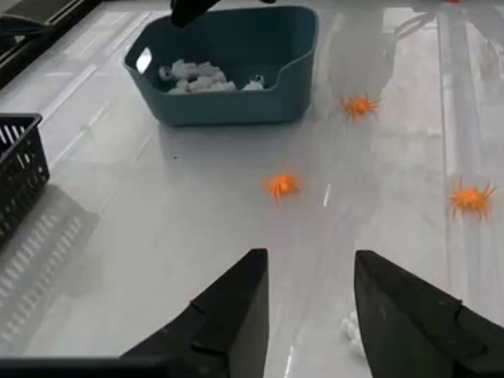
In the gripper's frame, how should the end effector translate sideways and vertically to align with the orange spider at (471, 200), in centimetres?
11.7 right; 4.4 down
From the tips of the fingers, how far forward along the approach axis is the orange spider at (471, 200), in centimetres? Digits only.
16.4
